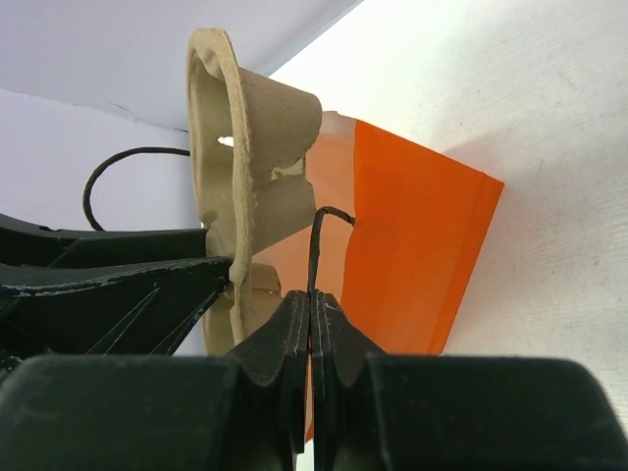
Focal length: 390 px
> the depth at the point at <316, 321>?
105 mm
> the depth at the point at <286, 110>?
149 mm
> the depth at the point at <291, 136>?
153 mm
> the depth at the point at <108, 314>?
156 mm
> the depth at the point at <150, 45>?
636 mm
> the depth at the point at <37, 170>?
682 mm
